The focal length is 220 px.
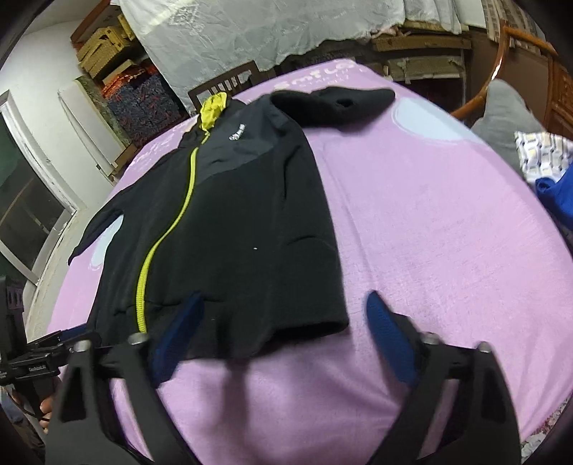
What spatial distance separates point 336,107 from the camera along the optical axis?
23.9 cm

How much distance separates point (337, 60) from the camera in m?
0.486

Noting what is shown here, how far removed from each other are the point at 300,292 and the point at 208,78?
1.290 metres

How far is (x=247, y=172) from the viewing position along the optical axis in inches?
8.76

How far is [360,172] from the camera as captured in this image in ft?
0.634

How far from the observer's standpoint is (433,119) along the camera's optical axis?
0.707 feet

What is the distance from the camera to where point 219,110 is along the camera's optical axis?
1.334 feet

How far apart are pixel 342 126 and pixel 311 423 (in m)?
0.301

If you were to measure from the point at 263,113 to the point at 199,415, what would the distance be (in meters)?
0.327

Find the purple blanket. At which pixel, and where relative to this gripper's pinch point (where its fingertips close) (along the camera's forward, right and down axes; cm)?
(448, 222), offset (0.6, 12.5, -4.7)

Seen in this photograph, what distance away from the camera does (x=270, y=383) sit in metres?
0.113

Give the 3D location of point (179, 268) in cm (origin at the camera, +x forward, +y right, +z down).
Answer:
(16.6, -8.5, 2.7)

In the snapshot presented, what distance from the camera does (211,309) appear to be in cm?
14.1

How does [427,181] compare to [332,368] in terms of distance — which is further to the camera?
[427,181]

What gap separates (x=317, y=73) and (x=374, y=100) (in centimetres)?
30.7

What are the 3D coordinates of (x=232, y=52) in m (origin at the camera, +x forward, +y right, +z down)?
(0.848, -0.272, -0.966)

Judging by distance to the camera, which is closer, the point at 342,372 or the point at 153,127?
the point at 342,372

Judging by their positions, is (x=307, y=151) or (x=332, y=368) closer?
(x=332, y=368)
